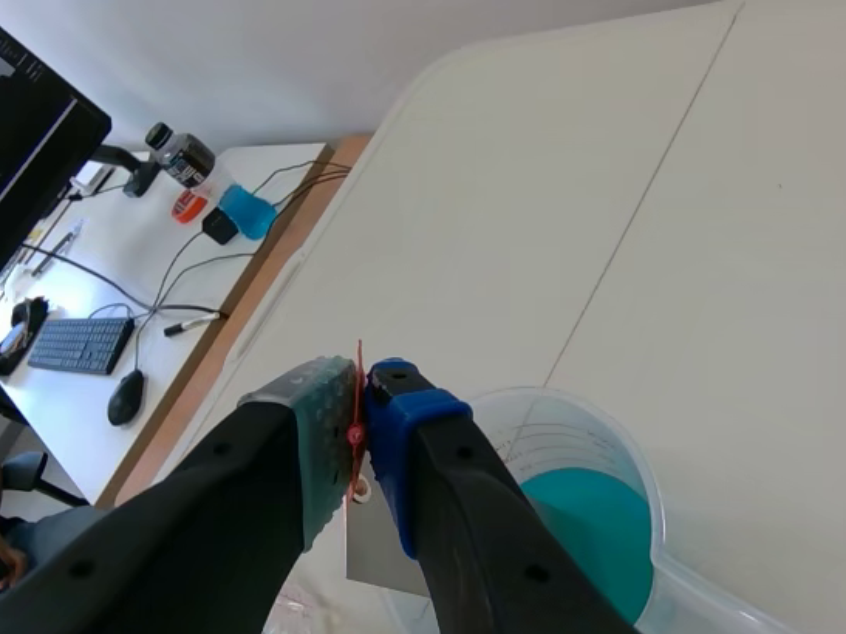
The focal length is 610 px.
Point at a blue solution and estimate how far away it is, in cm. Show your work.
Pixel: (248, 209)
Edge pixels: (222, 199), (269, 226)
Span in the image = √((269 - 222)² + (226 - 199)²) = 54 px
True span ≈ 8.4 cm
Depth = focal length · true span / span in the image = 610 · 8.4 / 54 = 94.9 cm
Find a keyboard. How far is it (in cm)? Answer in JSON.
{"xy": [79, 347], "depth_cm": 119.8}
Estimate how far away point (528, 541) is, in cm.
7.0
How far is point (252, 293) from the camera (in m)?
0.95
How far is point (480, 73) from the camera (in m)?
0.47
